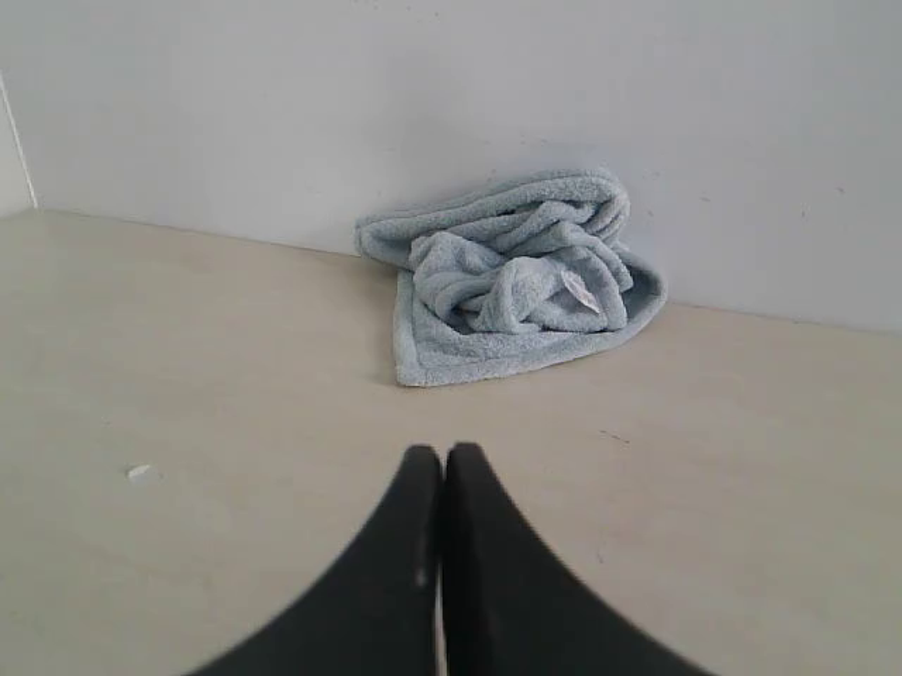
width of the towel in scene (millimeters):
227
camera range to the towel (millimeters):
581
